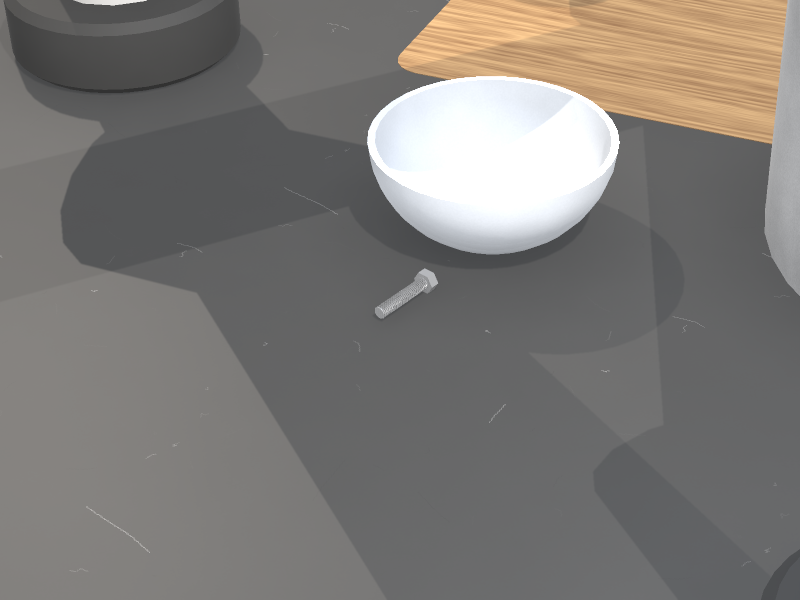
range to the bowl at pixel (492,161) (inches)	26.3
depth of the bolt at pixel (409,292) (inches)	23.7
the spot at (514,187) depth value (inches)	26.0
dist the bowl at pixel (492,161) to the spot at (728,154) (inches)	4.1
